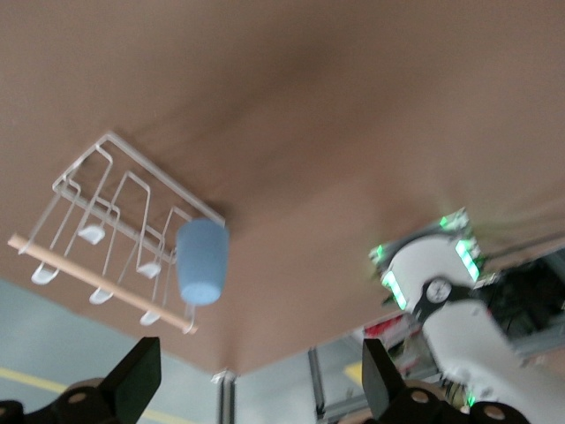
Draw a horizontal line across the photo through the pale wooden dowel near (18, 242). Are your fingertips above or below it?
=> Below
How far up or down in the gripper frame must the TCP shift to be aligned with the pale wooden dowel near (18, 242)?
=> Up 0.020 m
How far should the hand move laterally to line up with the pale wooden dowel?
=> Left 0.257 m
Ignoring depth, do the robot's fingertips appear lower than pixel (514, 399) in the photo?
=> No
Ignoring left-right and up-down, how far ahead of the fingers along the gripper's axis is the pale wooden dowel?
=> 0.177 m
